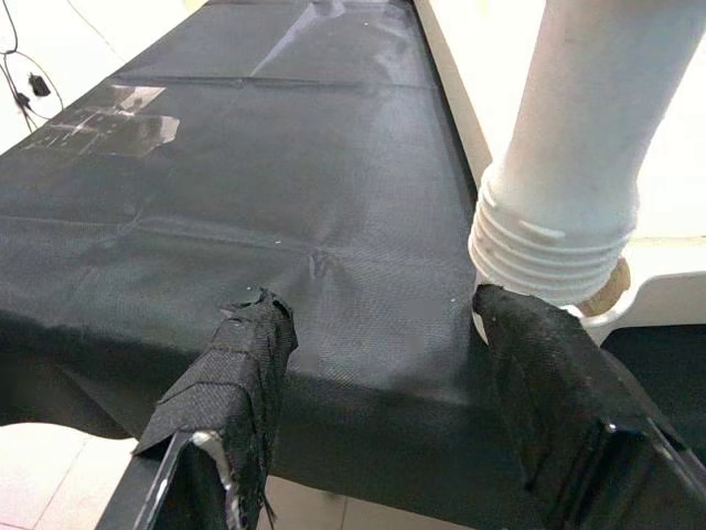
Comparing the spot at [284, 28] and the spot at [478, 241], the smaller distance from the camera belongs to the spot at [478, 241].
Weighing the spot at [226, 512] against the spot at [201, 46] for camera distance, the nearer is the spot at [226, 512].
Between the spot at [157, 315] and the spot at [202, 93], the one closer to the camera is the spot at [157, 315].
